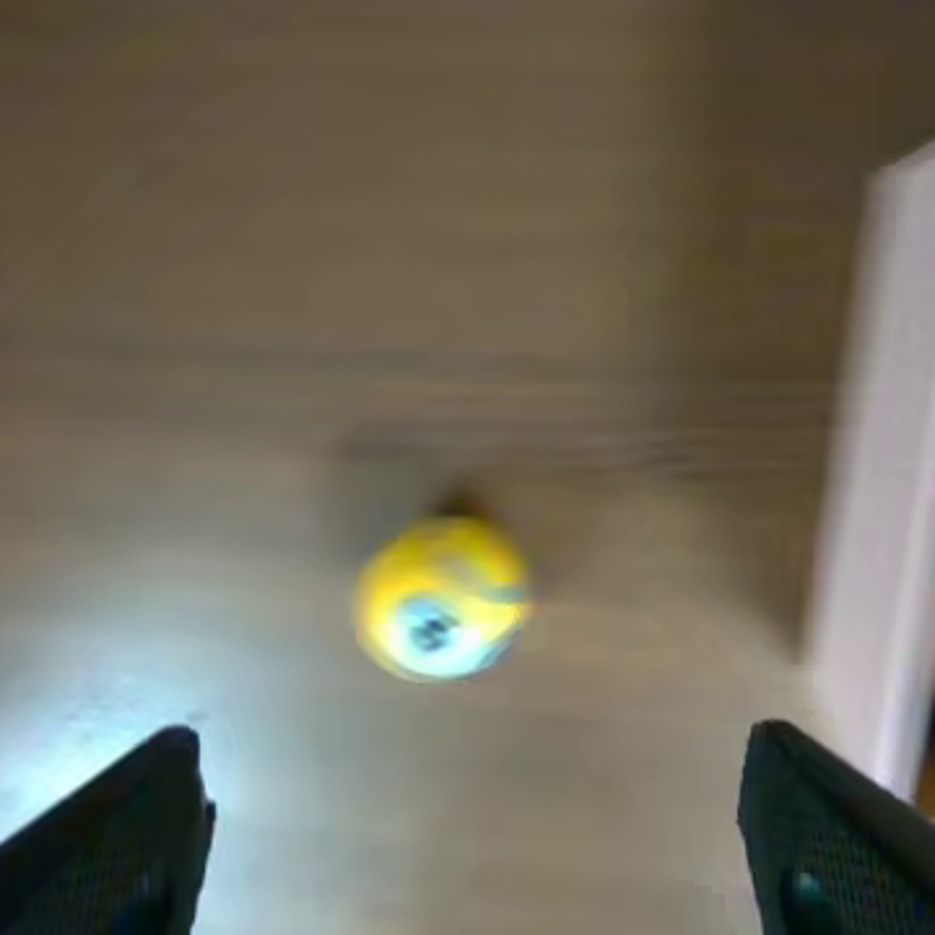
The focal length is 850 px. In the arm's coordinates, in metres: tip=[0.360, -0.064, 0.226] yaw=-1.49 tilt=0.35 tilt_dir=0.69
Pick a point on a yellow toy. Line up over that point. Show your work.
Yellow toy: at (442, 583)
Going straight down, the gripper lands at: (607, 454)
Gap right in the image ≈ -0.051 m
Gap up in the image ≈ -0.039 m
Image right, in the arm's axes = (cos(yaw), sin(yaw)) = (cos(-1.49), sin(-1.49)) = (0.081, -0.997)
Image up, in the arm's axes = (-sin(yaw), cos(yaw)) = (0.997, 0.081)
Move = gap right · image right + gap up · image up = -0.051 · (0.081, -0.997) + (-0.039) · (0.997, 0.081) = (-0.043, 0.048) m
Target = tip + move = (0.360, -0.064) + (-0.043, 0.048) = (0.317, -0.016) m
Length of the move = √((-0.043)² + 0.048²) = 0.064 m
Lined up already (within 0.02 m)? 0.064 ≥ 0.02, so no
